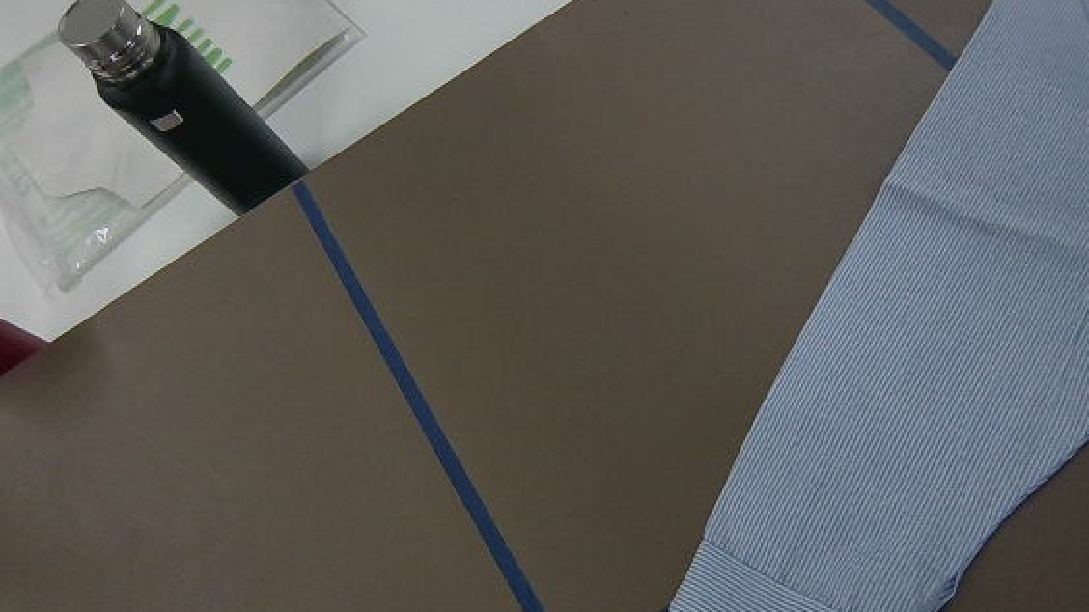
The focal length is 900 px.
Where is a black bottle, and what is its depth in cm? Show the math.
Location: (151, 76)
Endpoints: (143, 133), (210, 66)
Span in pixels = sqrt((210 - 143)**2 + (133 - 66)**2) = 95 px
Actual span ~ 6.6 cm
Distance from the camera = focal length * actual span / span in pixels = 900 * 6.6 / 95 = 62.5 cm
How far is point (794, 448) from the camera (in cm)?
49.9
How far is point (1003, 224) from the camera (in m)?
0.53
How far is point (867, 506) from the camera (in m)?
0.48
